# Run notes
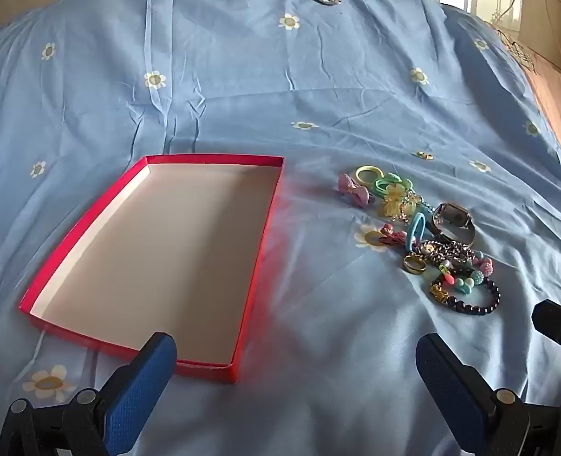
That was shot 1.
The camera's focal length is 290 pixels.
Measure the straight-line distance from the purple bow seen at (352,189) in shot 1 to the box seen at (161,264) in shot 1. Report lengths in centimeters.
22.0

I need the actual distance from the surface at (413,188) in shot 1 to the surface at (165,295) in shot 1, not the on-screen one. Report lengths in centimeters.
31.6

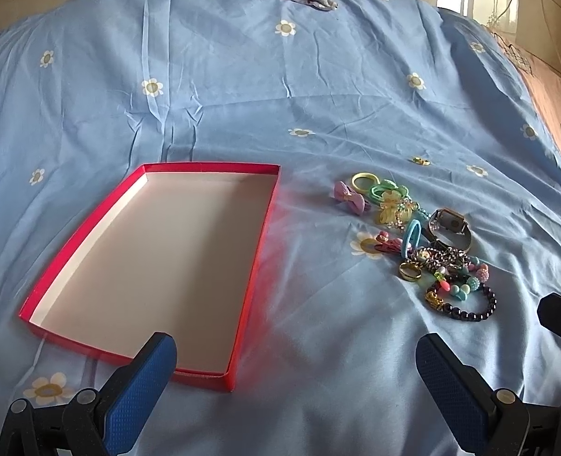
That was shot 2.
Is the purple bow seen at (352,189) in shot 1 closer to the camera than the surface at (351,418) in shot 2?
no

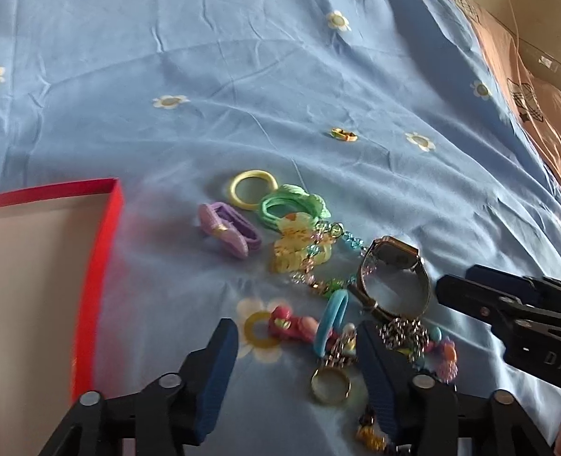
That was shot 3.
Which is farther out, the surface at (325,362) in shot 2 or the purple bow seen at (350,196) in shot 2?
purple bow seen at (350,196) in shot 2

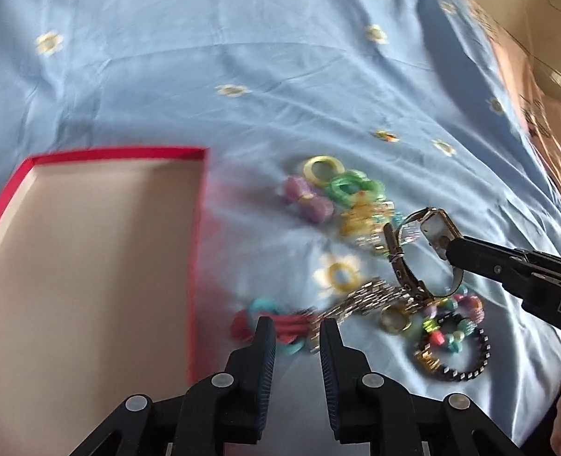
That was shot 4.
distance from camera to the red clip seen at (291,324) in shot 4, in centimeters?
16.9

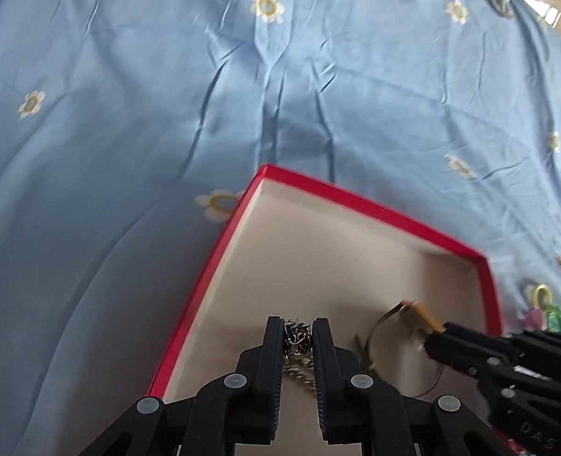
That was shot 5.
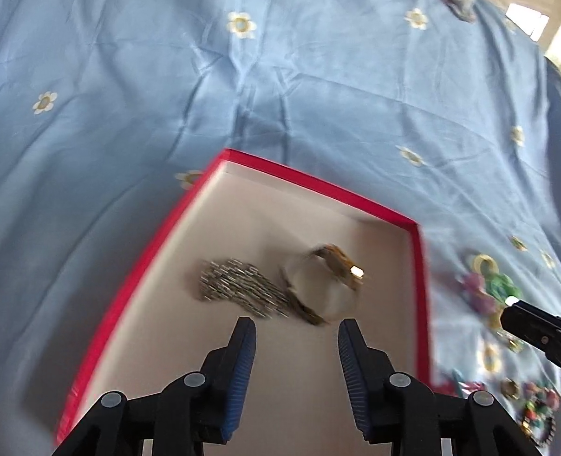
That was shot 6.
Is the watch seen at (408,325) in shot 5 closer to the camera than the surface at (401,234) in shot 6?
yes

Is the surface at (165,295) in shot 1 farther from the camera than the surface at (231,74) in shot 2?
no

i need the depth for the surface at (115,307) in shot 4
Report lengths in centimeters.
16.6

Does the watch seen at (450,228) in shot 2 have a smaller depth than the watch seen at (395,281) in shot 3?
no

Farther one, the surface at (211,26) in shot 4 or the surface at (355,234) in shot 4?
surface at (211,26) in shot 4

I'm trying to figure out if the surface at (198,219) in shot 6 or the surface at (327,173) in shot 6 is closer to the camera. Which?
surface at (198,219) in shot 6

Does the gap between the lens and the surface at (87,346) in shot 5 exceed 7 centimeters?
yes

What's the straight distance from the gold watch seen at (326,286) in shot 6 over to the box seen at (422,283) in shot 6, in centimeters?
8.5

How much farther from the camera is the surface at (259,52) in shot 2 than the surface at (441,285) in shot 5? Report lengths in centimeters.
35.0

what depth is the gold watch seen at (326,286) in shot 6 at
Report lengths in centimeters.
22.6

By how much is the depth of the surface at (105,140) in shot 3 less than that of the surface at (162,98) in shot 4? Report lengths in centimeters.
7.4

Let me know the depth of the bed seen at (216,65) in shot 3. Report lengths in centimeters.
37.0

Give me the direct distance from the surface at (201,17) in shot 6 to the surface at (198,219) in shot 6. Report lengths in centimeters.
31.9

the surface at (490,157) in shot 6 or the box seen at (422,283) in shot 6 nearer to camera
box seen at (422,283) in shot 6

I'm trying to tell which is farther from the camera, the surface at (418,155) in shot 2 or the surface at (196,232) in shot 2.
surface at (418,155) in shot 2

